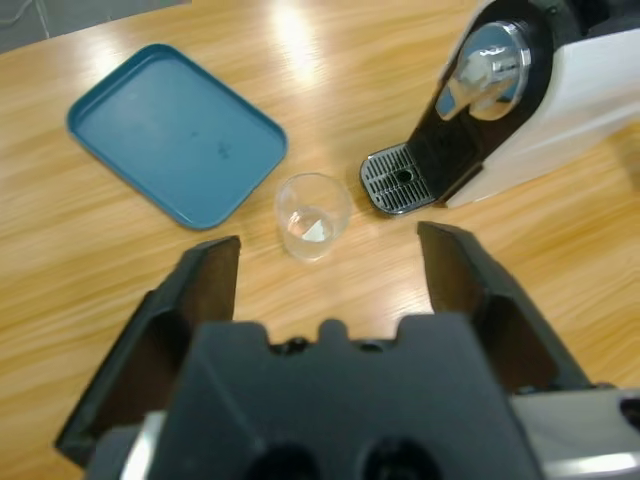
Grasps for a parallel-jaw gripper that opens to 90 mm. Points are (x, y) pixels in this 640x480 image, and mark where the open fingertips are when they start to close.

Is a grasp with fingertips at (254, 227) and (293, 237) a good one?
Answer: No

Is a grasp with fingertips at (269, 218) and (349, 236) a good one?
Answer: Yes

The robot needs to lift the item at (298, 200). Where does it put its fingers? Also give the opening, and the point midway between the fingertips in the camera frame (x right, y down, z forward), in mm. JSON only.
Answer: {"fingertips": [[271, 222], [346, 184]], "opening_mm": 90, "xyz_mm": [-17, -58, 308]}

